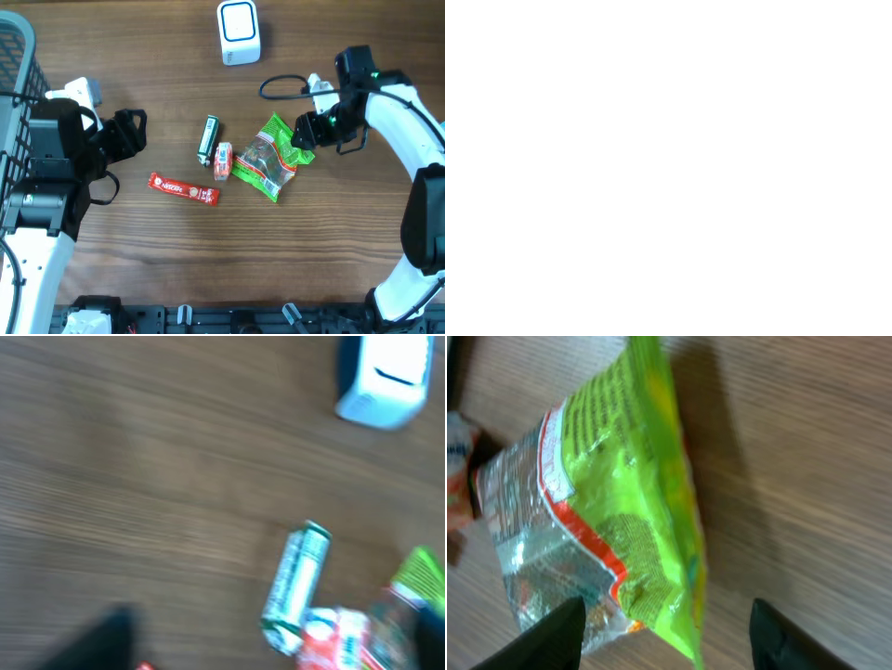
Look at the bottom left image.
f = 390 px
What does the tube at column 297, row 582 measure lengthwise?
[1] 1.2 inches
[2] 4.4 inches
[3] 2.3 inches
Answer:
[2]
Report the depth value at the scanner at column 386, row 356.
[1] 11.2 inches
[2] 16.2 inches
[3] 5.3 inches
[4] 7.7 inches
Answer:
[2]
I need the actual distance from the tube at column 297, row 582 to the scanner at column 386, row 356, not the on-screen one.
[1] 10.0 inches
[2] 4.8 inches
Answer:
[1]
